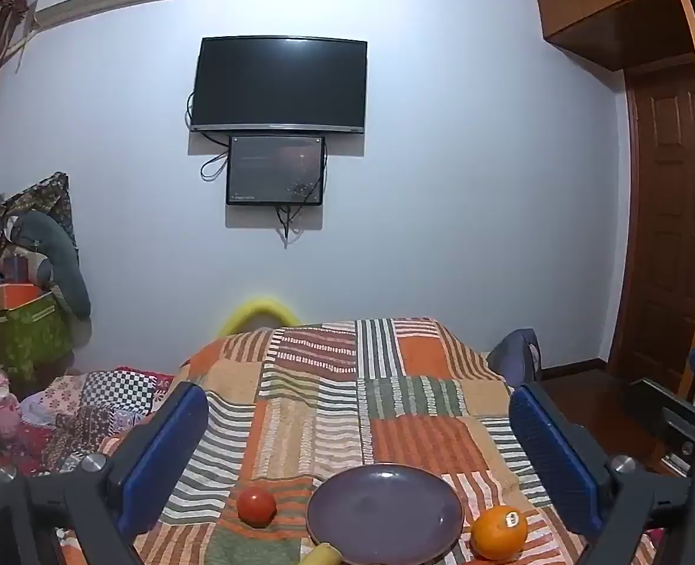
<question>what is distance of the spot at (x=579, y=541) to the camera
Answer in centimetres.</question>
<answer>Roughly 29.2 centimetres from the viewpoint.</answer>
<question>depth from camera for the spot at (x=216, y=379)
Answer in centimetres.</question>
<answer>It's about 65.6 centimetres away.</answer>
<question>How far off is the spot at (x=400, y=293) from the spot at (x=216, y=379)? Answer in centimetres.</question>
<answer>About 111.8 centimetres, straight-line.</answer>
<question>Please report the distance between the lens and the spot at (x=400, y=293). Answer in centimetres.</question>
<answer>About 164.9 centimetres from the camera.</answer>
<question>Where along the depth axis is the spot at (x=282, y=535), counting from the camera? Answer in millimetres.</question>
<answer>Somewhere near 350 millimetres.</answer>
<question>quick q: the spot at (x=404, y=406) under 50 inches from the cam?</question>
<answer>Yes</answer>
